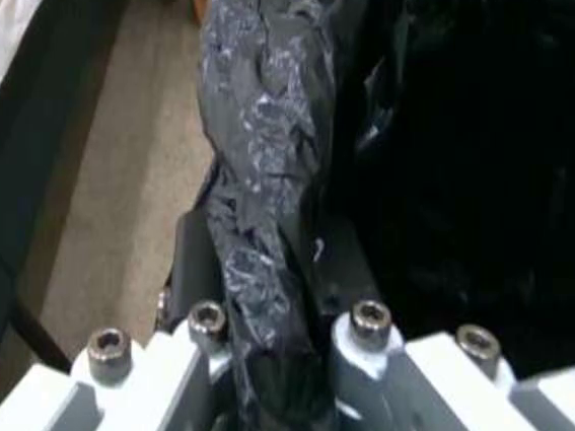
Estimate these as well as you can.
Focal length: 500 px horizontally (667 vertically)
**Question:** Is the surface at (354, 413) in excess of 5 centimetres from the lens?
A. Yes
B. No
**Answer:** A

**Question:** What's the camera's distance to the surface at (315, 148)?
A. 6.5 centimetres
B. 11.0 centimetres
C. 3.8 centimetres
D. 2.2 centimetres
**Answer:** B

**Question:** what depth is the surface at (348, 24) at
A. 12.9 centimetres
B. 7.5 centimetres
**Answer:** A

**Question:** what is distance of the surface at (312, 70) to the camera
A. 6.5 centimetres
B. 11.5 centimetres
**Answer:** B

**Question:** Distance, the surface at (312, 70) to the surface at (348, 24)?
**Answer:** 2.1 centimetres

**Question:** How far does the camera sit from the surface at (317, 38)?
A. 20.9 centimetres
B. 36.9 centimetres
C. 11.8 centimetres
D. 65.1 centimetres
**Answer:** C

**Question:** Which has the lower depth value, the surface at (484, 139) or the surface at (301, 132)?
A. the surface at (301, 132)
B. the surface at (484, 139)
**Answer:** A

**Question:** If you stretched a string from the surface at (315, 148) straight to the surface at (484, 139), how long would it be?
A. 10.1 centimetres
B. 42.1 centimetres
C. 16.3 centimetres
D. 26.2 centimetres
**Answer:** A

